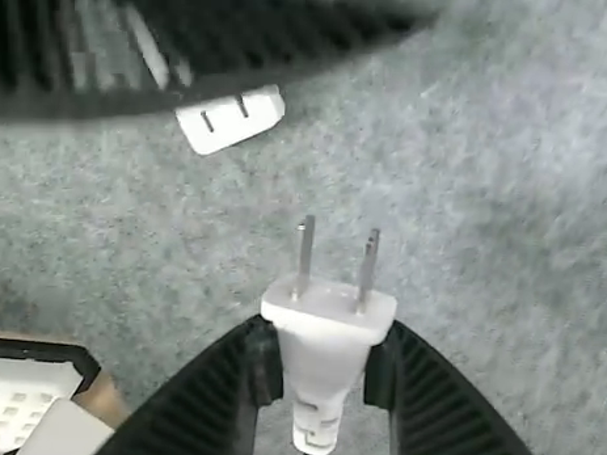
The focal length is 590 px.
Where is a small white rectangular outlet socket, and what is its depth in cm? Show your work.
Location: (231, 122)
Edges: (184, 133), (284, 109)
Apparent size = √((284 − 184)² + (133 − 109)²) = 103 px
Physical size ≈ 3.3 cm
Depth = focal length × physical size ÷ apparent size = 590 × 3.3 ÷ 103 = 18.9 cm
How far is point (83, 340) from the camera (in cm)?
24.6
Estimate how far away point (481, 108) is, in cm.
21.0
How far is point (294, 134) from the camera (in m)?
0.212
